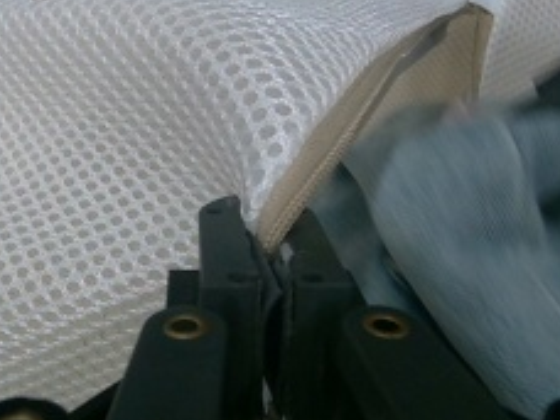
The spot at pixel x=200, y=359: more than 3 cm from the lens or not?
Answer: yes
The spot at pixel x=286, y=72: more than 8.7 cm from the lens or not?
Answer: yes
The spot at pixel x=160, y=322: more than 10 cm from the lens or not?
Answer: no
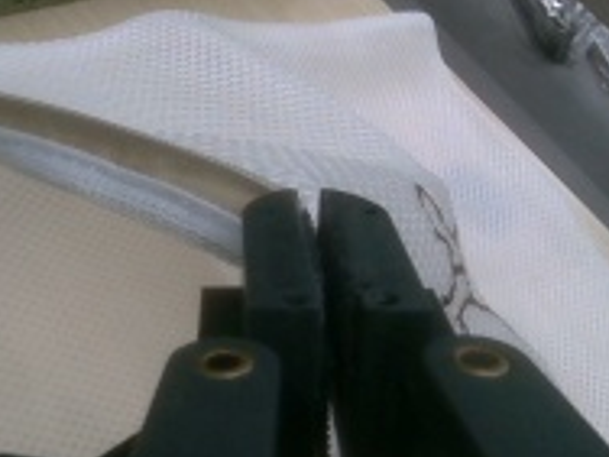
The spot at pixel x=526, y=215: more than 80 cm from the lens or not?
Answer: no
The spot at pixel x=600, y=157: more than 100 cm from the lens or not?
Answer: yes
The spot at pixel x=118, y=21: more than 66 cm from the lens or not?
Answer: no
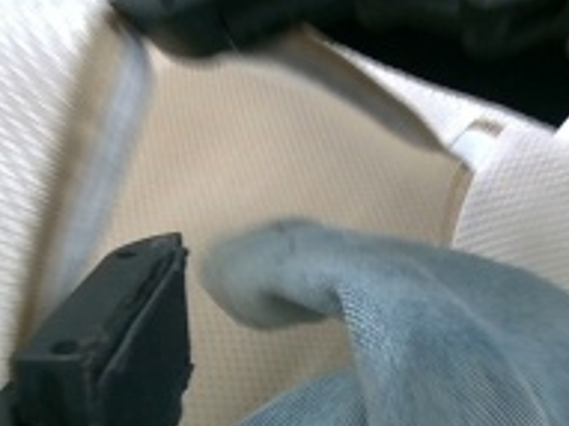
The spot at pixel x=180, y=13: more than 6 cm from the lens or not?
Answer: yes
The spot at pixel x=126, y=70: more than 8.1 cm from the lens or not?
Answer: yes
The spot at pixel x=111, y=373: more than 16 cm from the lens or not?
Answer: no
